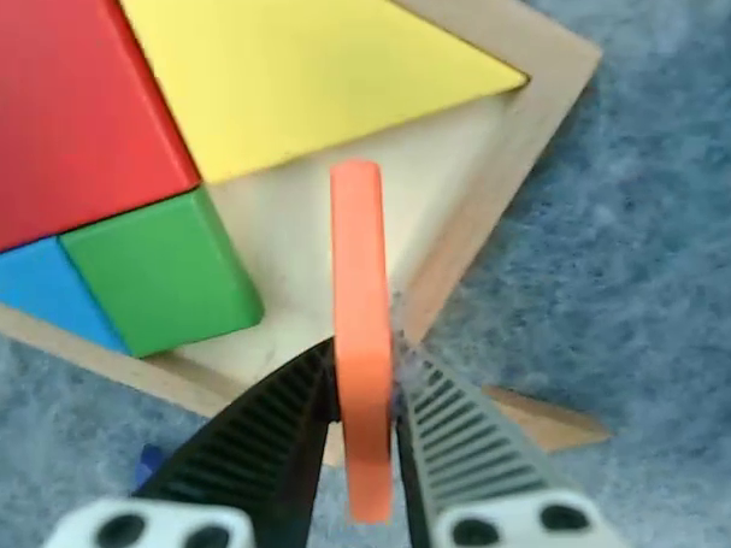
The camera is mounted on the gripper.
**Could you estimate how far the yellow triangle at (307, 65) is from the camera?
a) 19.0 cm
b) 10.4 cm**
b)

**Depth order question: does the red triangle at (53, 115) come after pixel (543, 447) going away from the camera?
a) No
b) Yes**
a)

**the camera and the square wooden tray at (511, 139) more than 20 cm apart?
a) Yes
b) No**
b)

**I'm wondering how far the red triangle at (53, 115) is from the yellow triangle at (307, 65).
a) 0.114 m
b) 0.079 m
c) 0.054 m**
c)

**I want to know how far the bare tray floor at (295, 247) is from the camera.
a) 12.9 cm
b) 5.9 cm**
a)

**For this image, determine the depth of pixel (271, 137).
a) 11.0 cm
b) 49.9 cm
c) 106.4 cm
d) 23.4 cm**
a)

